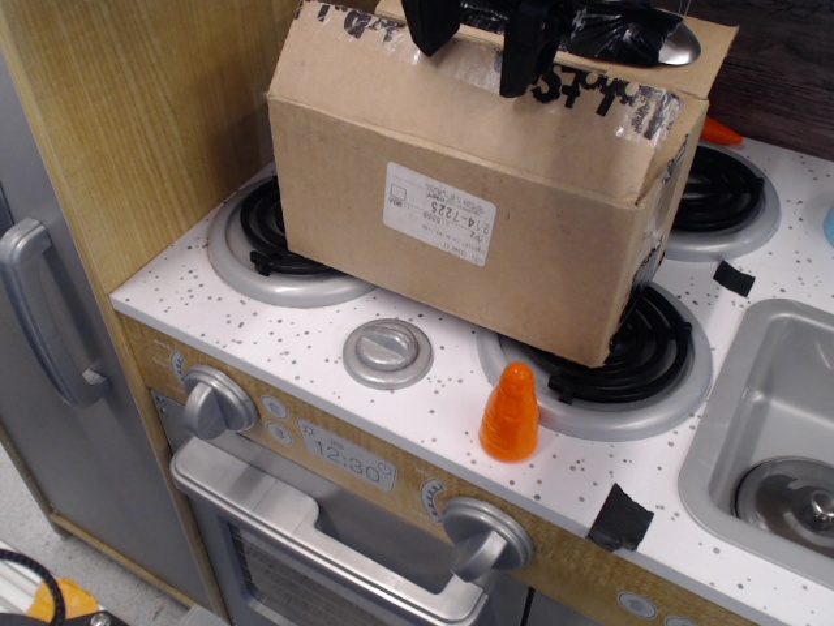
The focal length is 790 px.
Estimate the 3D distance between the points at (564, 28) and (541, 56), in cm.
3.7
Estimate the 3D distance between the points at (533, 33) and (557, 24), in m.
0.011
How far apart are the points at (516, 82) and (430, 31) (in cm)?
5.4
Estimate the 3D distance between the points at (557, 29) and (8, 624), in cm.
30.6
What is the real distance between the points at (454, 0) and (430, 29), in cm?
1.9
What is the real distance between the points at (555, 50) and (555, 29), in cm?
3.0
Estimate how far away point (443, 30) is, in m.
0.393
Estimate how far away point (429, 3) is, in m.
0.371
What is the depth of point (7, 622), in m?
0.266
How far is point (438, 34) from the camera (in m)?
0.391
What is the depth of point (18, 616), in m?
0.268
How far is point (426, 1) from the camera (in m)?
0.369
